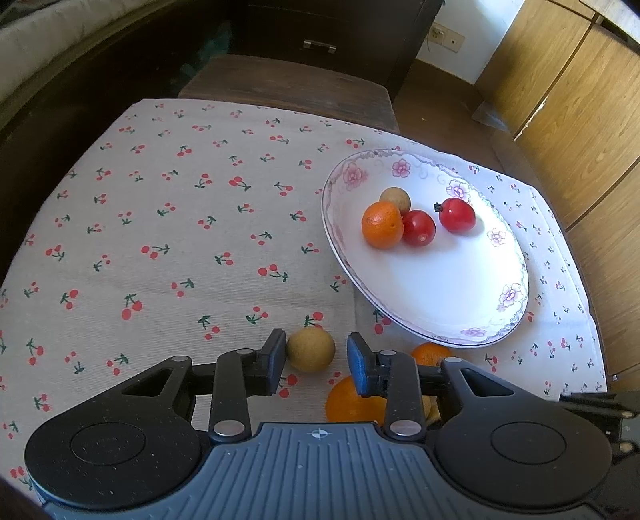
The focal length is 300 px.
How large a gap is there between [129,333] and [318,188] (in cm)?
18.7

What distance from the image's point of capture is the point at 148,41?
11.55 inches

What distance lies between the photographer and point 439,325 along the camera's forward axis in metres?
0.193

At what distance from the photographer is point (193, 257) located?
0.186 metres

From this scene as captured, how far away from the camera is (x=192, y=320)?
0.165 m

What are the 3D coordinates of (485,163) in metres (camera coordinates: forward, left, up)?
(0.901, -0.592, 0.384)

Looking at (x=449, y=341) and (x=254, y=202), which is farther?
(x=254, y=202)

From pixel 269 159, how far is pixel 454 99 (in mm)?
1287

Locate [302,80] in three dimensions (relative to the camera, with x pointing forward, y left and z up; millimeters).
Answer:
(355, 24, 264)

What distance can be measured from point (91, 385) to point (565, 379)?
1.274 ft

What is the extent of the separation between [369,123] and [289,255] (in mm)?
228

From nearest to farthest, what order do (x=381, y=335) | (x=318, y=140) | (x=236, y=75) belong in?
(x=381, y=335)
(x=318, y=140)
(x=236, y=75)

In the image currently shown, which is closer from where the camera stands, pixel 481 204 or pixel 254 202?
pixel 254 202

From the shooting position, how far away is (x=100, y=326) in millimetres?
143

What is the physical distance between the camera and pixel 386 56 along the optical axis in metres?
0.699

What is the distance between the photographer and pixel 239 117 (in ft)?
0.923

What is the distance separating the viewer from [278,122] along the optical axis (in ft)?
0.958

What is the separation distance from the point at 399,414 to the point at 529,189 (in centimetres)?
44.8

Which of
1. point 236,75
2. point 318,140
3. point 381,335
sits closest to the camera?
point 381,335

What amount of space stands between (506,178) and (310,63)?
678 mm

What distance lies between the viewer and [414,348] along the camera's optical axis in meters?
0.195

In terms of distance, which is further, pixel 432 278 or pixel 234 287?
pixel 432 278

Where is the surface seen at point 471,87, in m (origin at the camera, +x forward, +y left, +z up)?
(1.056, -0.694, 0.841)
